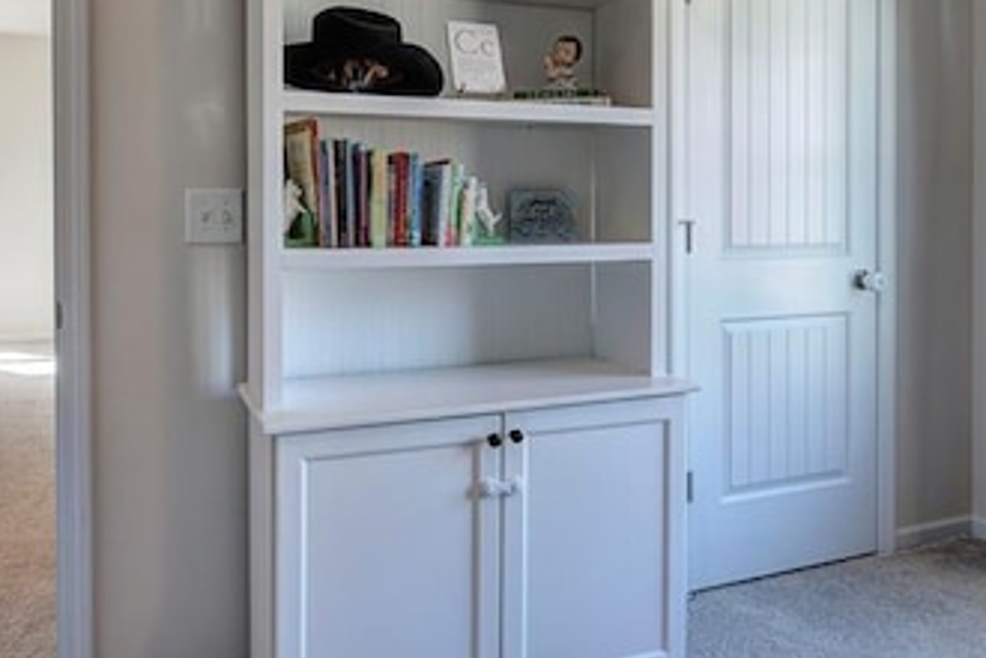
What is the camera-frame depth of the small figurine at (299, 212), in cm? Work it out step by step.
Edges: (300, 185), (302, 244)
Actual size across the line of sight ≈ 12.8 cm
Size in pixels = √((302 - 300)² + (244 - 185)²) = 59 px
Focal length ≈ 900 px
Distance from the camera = focal length × actual size / size in pixels = 900 × 12.8 / 59 = 195.3 cm
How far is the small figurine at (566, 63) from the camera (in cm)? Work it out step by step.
Edges: (567, 34), (558, 92)
Actual size across the line of sight ≈ 15.0 cm
Size in pixels = √((567 - 558)² + (92 - 34)²) = 59 px
Distance from the camera = focal length × actual size / size in pixels = 900 × 15.0 / 59 = 228.8 cm
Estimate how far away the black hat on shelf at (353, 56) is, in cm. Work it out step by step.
Edges: (282, 57), (441, 65)
Actual size across the line of sight ≈ 34.9 cm
Size in pixels = √((441 - 282)² + (65 - 57)²) = 159 px
Distance from the camera = focal length × actual size / size in pixels = 900 × 34.9 / 159 = 197.5 cm
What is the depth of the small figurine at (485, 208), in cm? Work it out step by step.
Edges: (485, 182), (484, 243)
Actual size across the line of sight ≈ 14.6 cm
Size in pixels = √((485 - 484)² + (243 - 182)²) = 61 px
Distance from the camera = focal length × actual size / size in pixels = 900 × 14.6 / 61 = 215.4 cm
